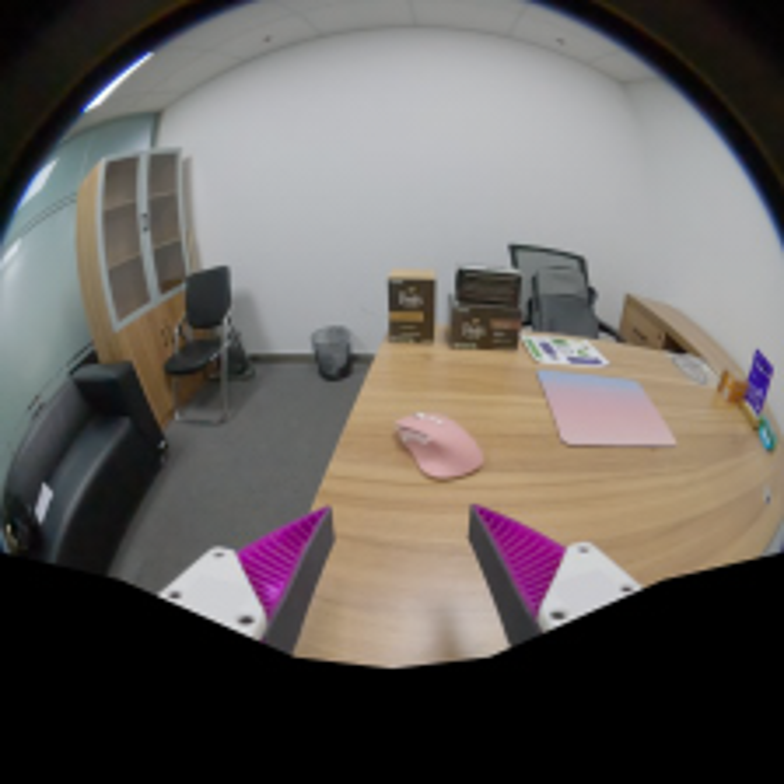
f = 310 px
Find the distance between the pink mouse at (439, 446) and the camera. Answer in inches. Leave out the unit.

14.9

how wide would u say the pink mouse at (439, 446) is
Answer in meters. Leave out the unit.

0.094

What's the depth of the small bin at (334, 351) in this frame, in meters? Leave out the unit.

1.802

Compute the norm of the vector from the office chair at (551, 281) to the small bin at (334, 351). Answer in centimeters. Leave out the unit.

125.5

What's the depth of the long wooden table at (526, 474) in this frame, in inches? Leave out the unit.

13.6

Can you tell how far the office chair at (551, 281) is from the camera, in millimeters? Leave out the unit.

1176

